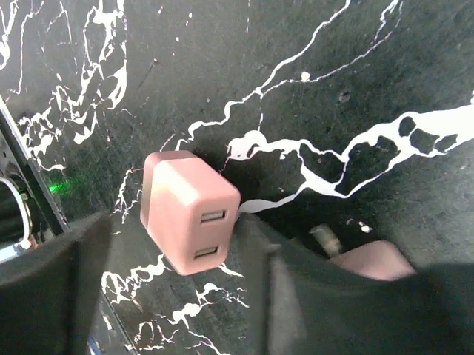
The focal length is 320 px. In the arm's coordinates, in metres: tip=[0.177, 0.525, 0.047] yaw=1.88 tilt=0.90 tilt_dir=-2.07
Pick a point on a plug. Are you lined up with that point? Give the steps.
Plug: at (190, 199)
Going straight down, the gripper lands at: (173, 218)
Offset right in the picture: about 0.023 m
Offset up in the picture: about 0.018 m
Picture right, in the arm's axes = (cos(yaw), sin(yaw)) = (cos(1.88), sin(1.88)) = (-0.304, 0.953)
Picture up, in the arm's axes = (-sin(yaw), cos(yaw)) = (-0.953, -0.304)
Move = offset right * picture right + offset up * picture up = 0.023 * (-0.304, 0.953) + 0.018 * (-0.953, -0.304) = (-0.024, 0.016) m
New position = tip + move = (0.177, 0.525) + (-0.024, 0.016) = (0.153, 0.541) m
Length of the move = sqrt((-0.024)^2 + 0.016^2) = 0.029 m
Lined up (within 0.02 m)? 0.029 >= 0.02, so no
